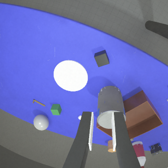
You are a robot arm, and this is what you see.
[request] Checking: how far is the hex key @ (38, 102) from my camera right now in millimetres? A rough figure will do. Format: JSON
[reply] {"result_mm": 430}
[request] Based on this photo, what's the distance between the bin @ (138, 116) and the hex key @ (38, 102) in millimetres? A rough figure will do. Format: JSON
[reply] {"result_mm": 389}
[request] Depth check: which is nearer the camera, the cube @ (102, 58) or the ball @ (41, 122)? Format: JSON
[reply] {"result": "cube"}
